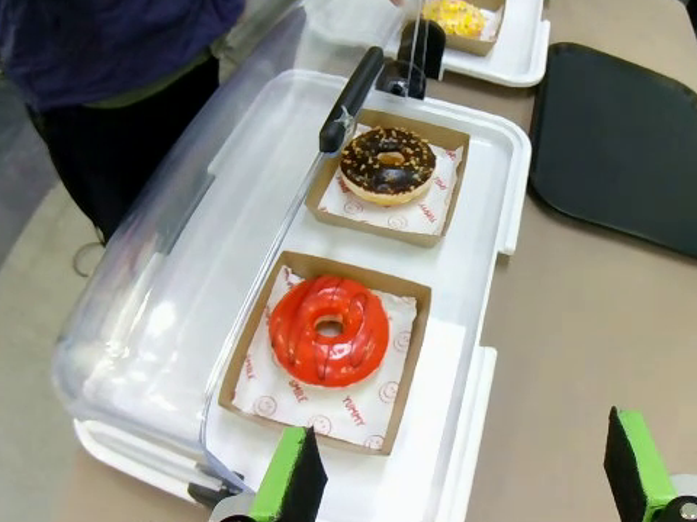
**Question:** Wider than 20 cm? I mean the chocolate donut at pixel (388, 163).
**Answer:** No.

